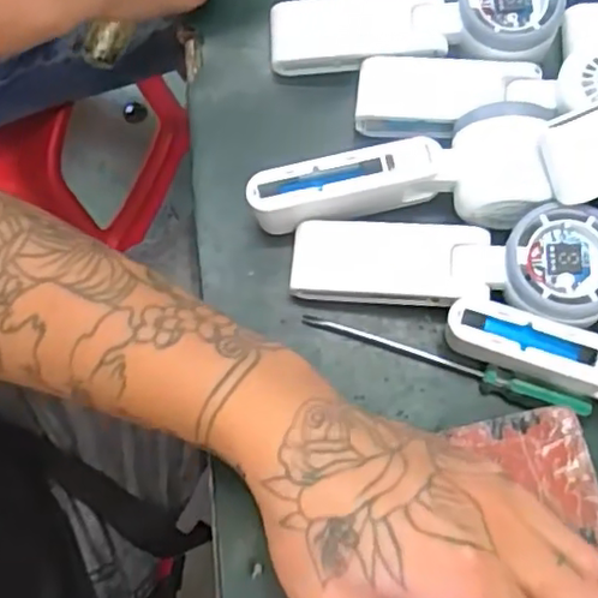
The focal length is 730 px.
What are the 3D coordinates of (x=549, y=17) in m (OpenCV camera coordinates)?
(0.137, -0.154, 0.377)

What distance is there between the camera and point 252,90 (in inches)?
17.04

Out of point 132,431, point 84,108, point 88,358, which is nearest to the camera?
point 88,358

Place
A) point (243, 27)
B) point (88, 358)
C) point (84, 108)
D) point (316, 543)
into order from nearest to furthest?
point (316, 543) → point (88, 358) → point (243, 27) → point (84, 108)

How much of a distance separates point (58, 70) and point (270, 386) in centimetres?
44.2

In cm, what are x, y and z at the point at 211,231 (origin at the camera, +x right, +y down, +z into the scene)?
(-4.8, -3.8, 40.7)

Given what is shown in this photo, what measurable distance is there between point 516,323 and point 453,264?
0.044 meters

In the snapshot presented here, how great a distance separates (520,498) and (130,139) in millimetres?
1111

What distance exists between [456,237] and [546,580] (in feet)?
0.560

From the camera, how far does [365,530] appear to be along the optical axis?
0.264 meters

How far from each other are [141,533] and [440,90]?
0.374m

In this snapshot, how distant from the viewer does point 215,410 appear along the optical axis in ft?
0.985

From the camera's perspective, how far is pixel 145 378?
12.29 inches

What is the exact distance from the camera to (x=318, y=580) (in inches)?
10.82

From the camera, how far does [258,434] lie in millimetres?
294

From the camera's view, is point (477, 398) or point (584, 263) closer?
point (584, 263)

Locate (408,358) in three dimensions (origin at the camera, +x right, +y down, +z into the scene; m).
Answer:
(0.059, 0.031, 0.389)

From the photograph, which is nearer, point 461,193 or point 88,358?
point 88,358

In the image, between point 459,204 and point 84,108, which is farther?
point 84,108

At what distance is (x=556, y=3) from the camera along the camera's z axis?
1.238ft

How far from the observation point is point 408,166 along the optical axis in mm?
372

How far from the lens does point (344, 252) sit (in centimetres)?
38.6

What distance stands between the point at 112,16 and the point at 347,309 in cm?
22.1
